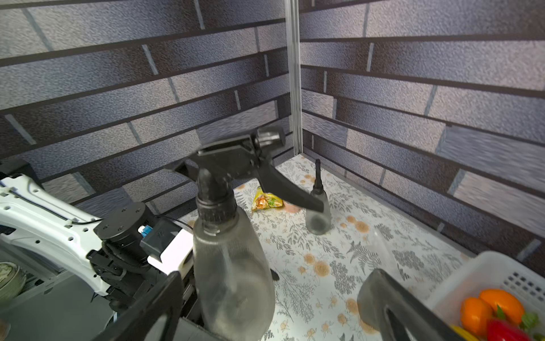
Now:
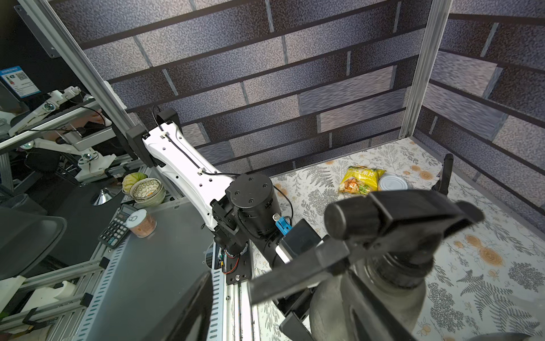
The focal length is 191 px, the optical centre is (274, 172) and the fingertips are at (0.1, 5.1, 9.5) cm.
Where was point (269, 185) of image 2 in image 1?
[144, 209]
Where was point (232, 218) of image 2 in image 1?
[118, 263]
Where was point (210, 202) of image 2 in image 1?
[87, 254]
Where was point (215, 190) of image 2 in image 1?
[94, 240]
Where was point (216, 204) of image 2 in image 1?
[96, 254]
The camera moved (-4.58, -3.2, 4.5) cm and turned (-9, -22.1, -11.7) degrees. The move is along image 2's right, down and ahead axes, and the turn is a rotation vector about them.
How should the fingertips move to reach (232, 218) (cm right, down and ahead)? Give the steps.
Same point in image 1: (118, 263)
Lens distortion: small, but non-square pixels can throw off triangulation
Depth ≈ 31.0 cm
Right of the camera ≈ -6.9 cm
Down from the camera ≈ 7.1 cm
Offset = (right, down, depth) - fingertips = (-6.9, 7.1, 31.0) - (0.1, 5.1, 9.5) = (-7.0, 2.0, 21.5) cm
Between the fingers? no
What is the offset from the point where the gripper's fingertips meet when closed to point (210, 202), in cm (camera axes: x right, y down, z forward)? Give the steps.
Same point in image 1: (87, 254)
Lens distortion: small, but non-square pixels can throw off triangulation
Depth ≈ 32.1 cm
Right of the camera ≈ -10.8 cm
Down from the camera ≈ 4.8 cm
Offset = (right, down, depth) - fingertips = (-10.8, 4.8, 32.1) - (0.1, 5.1, 9.5) = (-10.9, -0.3, 22.6) cm
Between the fingers? no
